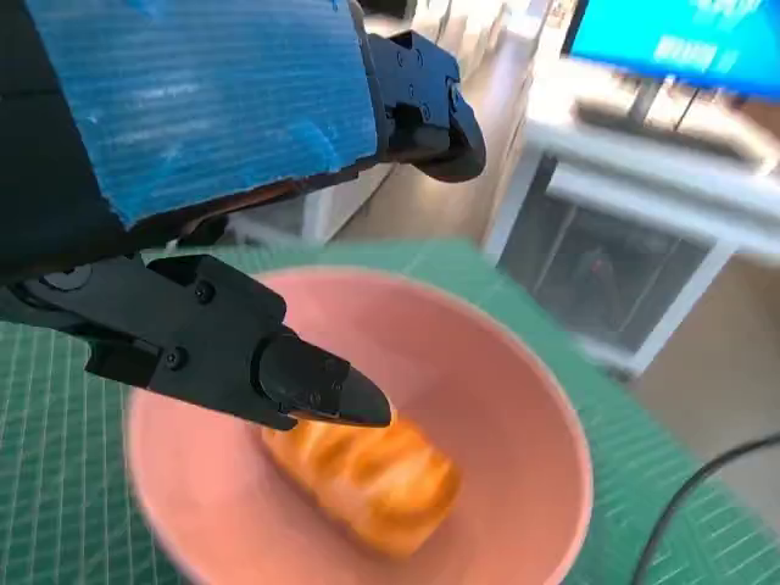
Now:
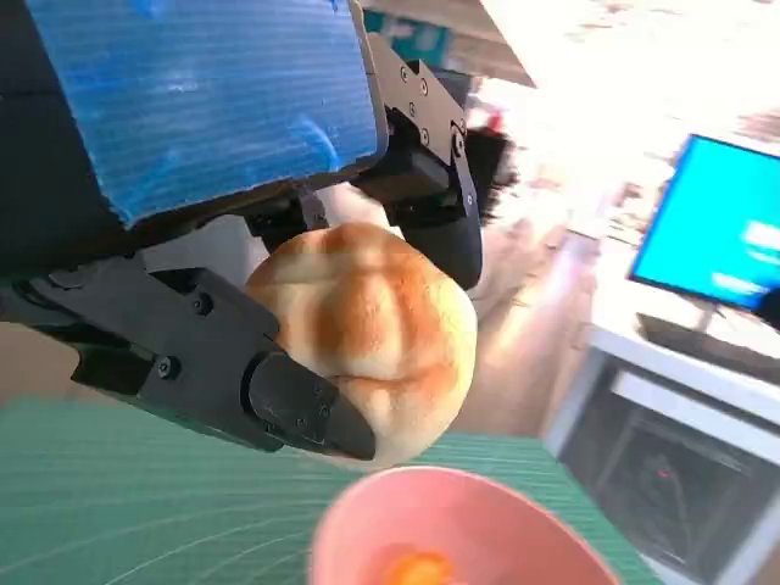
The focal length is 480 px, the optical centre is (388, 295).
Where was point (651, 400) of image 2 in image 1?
[587, 192]
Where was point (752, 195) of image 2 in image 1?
out of view
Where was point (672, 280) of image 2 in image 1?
[611, 53]
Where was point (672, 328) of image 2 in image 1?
[610, 108]
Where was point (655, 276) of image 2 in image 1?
[593, 50]
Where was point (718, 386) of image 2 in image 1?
[653, 169]
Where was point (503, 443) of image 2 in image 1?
[428, 248]
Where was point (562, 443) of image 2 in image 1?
[502, 249]
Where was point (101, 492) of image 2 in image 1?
out of view
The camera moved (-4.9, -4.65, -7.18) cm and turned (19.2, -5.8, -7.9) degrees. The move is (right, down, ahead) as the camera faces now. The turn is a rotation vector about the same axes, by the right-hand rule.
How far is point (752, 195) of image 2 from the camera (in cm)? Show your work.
In image 1: out of view, so can't triangulate
Depth by eye: about 94.9 cm
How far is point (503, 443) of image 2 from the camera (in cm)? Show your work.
In image 1: (428, 248)
Lens distortion: small
Corrected for the turn = (428, 248) rotated by (-19.2, 5.8, 7.9) degrees = (474, 421)
Shift in x = 474 - 503 = -29 px
Pixels from centre = 474 - 388 = 86 px
Depth = (focal length * move right - pixels from centre * move ahead) / shift = (480 * (-4.9) - 86 * (-7.18)) / (-29) = (-2352 - (-617.48)) / (-29) = -1734.52 / (-29) = 59.8 cm
